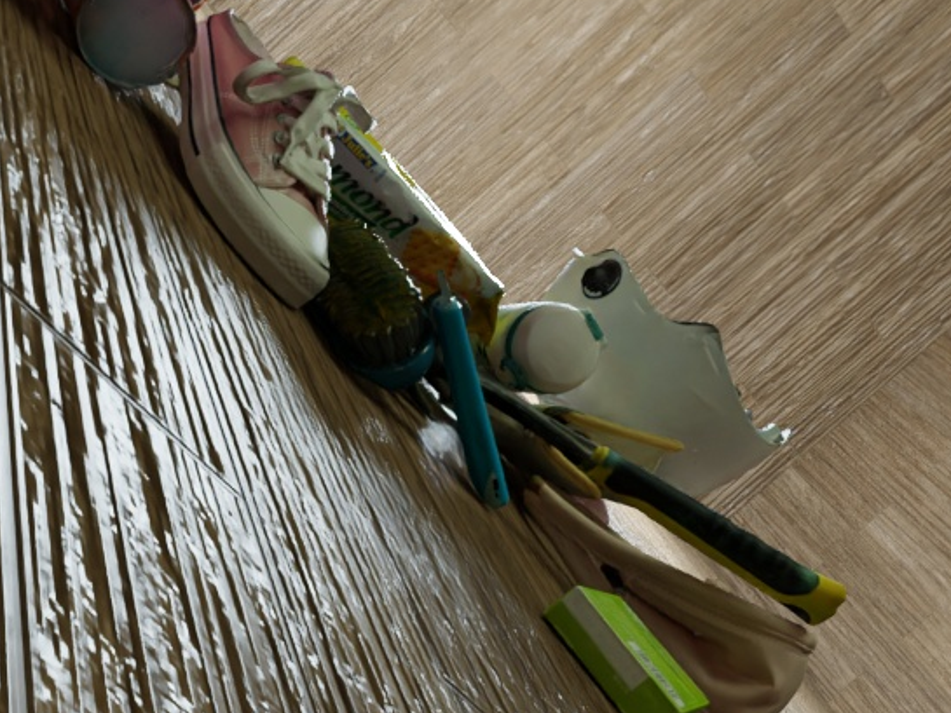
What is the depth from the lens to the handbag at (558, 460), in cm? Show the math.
Opposite edges: (434, 400), (613, 460)
Actual span across the view ≈ 14.0 cm
Apparent span = sqrt((613 - 434)^2 + (460 - 400)^2) = 189 px
Focal length ≈ 1600 px
Distance = focal length * actual span / apparent span = 1600 * 14.0 / 189 = 118.5 cm
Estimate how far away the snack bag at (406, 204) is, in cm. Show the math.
Opposite edges: (334, 139), (489, 342)
Actual span across the view ≈ 18.1 cm
Apparent span = sqrt((489 - 334)^2 + (342 - 139)^2) = 255 px
Distance = focal length * actual span / apparent span = 1600 * 18.1 / 255 = 113.6 cm
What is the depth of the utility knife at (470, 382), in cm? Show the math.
Opposite edges: (441, 283), (497, 508)
Actual span across the view ≈ 13.4 cm
Apparent span = sqrt((497 - 441)^2 + (508 - 283)^2) = 232 px
Distance = focal length * actual span / apparent span = 1600 * 13.4 / 232 = 92.4 cm
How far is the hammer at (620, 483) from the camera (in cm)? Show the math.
Opposite edges: (448, 377), (834, 613)
Actual span across the view ≈ 28.3 cm
Apparent span = sqrt((834 - 448)^2 + (613 - 377)^2) = 452 px
Distance = focal length * actual span / apparent span = 1600 * 28.3 / 452 = 100.2 cm
